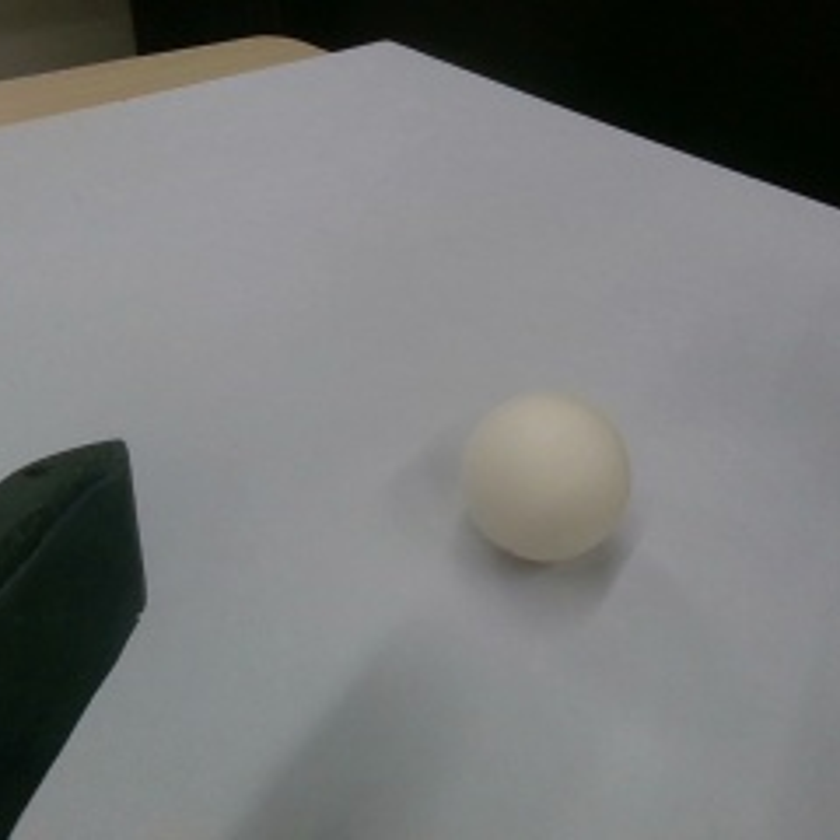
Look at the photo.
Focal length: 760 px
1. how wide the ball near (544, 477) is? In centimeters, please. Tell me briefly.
The ball near (544, 477) is roughly 3.9 cm across.
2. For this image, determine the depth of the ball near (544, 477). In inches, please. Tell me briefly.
From where the picture was taken, the ball near (544, 477) is about 6.5 in away.
